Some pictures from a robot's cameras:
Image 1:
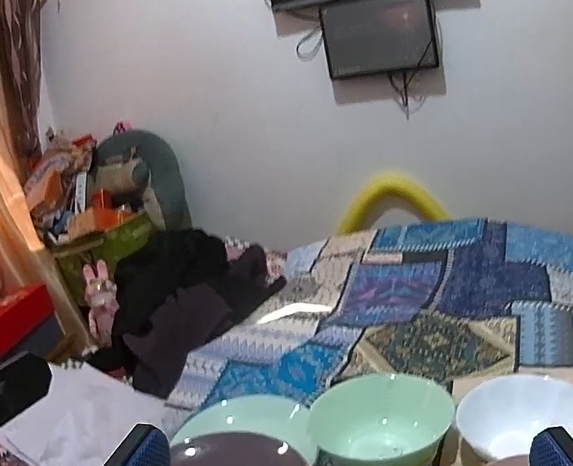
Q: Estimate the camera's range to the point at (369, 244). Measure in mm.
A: 976
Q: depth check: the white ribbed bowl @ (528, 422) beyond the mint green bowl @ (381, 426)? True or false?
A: False
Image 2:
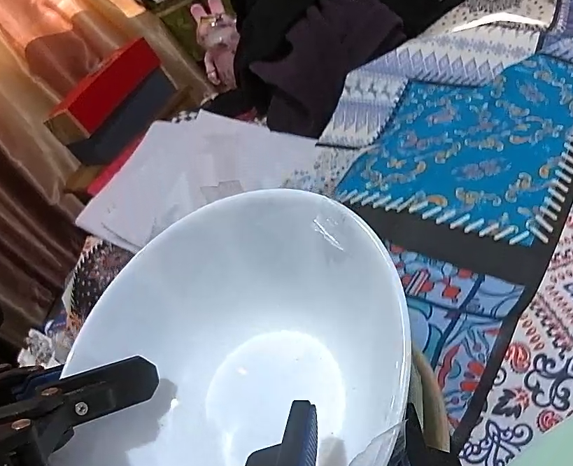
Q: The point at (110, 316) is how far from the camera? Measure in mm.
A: 174
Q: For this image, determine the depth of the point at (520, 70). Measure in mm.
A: 360
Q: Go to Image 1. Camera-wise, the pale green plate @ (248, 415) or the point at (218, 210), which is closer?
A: pale green plate @ (248, 415)
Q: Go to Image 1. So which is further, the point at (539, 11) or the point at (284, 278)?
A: point at (539, 11)
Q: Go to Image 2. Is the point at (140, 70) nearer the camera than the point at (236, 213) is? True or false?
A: False
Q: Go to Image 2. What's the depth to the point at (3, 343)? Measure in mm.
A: 1336
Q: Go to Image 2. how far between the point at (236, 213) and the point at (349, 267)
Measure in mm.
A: 53
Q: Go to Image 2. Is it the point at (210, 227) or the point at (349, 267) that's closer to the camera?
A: point at (349, 267)
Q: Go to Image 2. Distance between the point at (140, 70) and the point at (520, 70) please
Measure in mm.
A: 853
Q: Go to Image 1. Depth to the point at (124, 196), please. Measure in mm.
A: 1817
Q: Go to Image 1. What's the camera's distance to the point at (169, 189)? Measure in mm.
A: 1824
